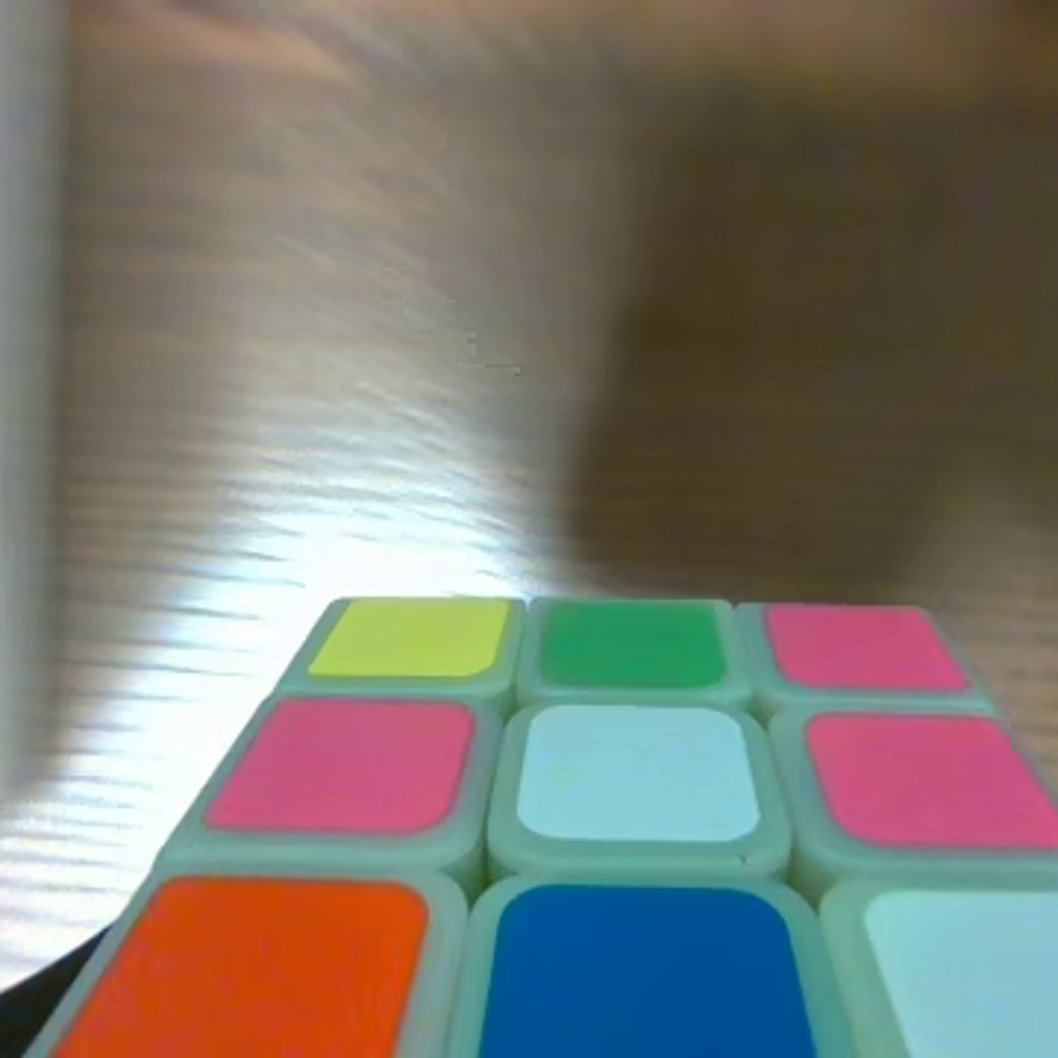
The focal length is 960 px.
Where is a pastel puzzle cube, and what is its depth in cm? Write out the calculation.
Location: (351, 780)
Edges: (213, 776), (485, 797)
Size in the image = √((485 − 213)² + (797 − 776)²) = 273 px
Real size ≈ 2.2 cm
Distance = focal length × real size ÷ size in the image = 960 × 2.2 ÷ 273 = 7.7 cm
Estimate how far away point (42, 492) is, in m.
0.149
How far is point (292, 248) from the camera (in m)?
0.142
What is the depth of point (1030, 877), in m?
0.068
